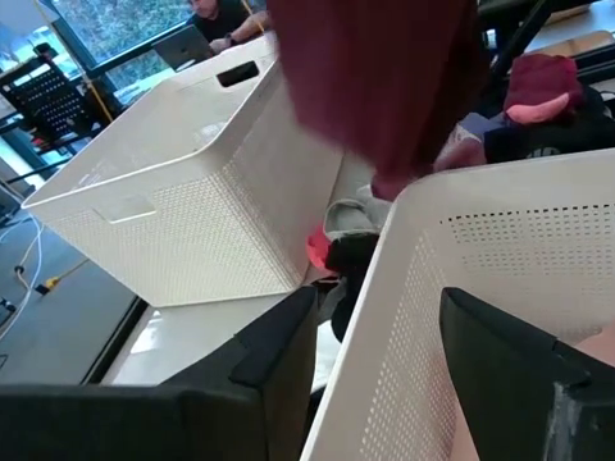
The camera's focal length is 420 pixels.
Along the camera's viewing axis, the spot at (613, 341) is 8 inches out.
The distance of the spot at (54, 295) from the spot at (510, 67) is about 122 inches.
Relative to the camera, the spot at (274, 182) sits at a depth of 19 inches.
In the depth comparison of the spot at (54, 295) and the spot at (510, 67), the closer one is the spot at (510, 67).
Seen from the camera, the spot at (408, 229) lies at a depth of 8 inches.
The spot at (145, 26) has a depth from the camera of 134 inches.
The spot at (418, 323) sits 8 inches from the camera.
